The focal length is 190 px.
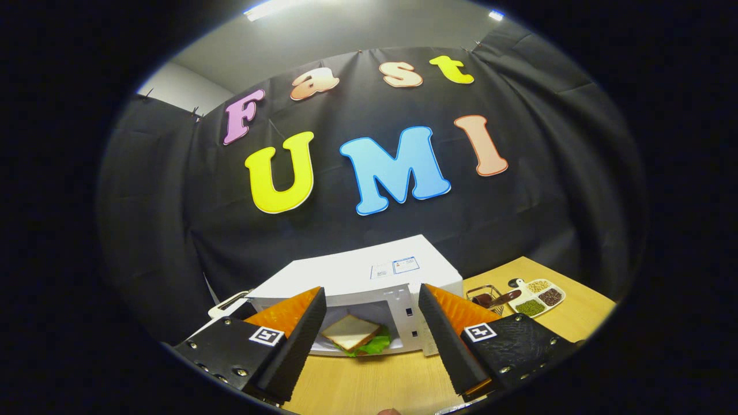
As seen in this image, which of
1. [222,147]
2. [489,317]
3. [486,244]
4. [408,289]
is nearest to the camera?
[489,317]

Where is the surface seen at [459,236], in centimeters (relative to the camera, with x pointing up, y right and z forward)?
(-9.9, 30.8, 58.8)

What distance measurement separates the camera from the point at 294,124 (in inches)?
24.77

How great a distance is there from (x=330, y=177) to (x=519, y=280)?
29.04 inches

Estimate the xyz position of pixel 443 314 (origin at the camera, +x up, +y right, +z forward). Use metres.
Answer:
(-0.072, 0.045, 0.091)

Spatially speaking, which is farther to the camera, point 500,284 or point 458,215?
point 458,215

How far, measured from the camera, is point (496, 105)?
0.570 m

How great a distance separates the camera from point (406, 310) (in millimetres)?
248

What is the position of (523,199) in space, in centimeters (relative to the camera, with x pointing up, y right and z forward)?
(5.7, 61.7, 55.7)

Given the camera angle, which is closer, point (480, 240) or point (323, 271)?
point (323, 271)

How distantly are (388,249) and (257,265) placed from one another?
0.567 metres

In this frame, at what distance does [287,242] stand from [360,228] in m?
0.283

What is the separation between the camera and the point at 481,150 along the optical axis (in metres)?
0.587

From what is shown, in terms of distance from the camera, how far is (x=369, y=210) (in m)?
0.618

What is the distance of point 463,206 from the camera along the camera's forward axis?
0.592 m

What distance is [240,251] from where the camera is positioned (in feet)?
2.103

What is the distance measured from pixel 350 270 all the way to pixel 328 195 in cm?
34.3

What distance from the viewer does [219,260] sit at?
0.625 meters

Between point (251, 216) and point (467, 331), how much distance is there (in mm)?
786

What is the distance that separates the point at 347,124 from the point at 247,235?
64.8 cm

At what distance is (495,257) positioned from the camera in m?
0.563

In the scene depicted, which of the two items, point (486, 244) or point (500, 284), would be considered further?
point (486, 244)

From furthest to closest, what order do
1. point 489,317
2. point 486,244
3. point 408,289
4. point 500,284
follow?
point 486,244
point 500,284
point 408,289
point 489,317
